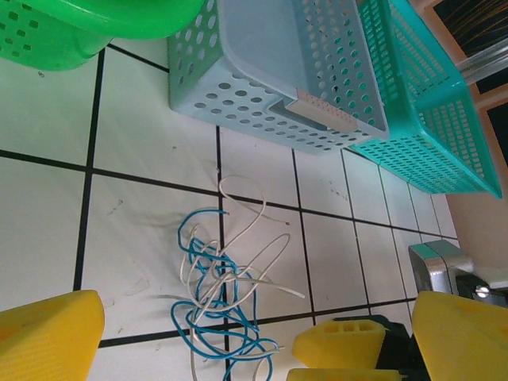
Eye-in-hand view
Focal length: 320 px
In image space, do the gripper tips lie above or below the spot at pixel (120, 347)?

above

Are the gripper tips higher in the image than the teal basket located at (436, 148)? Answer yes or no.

no

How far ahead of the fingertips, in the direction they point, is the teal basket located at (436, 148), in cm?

29.9 cm

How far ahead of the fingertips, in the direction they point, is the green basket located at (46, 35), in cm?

9.7 cm

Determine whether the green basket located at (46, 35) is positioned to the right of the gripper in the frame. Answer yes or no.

no

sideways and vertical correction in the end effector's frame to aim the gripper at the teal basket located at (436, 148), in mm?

224 mm right, 50 mm down

